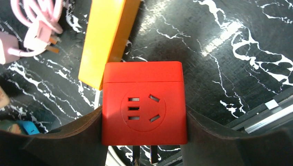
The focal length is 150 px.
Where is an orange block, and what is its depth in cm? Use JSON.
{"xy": [107, 38], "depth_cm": 15.7}
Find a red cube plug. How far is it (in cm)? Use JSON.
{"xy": [143, 104], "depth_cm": 10.5}
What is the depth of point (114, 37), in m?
0.156
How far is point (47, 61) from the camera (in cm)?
24.9
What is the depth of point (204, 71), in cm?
19.6
